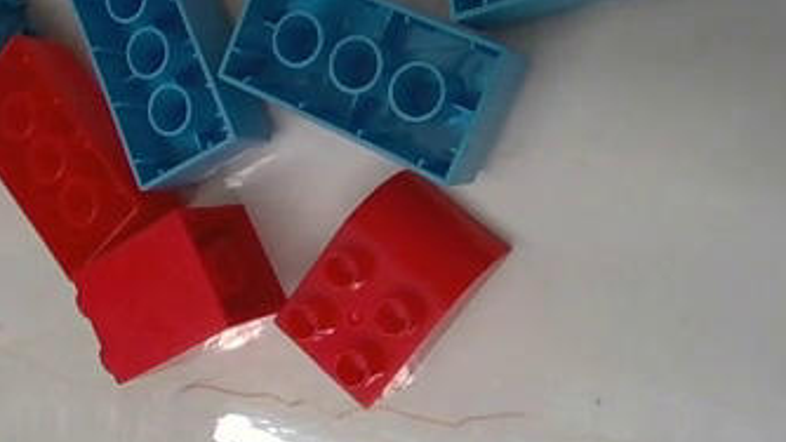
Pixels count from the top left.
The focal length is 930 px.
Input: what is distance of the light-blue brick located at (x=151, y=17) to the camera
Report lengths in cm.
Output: I'd say 23.6 cm.
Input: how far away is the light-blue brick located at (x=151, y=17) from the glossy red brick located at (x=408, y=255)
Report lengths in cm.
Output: It comes to 9.1 cm.
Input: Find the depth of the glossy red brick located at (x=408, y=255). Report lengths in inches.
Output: Looks like 8.2 in.
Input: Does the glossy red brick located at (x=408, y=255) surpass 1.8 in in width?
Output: No
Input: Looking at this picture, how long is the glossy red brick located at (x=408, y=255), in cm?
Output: I'd put the glossy red brick located at (x=408, y=255) at 5.0 cm.
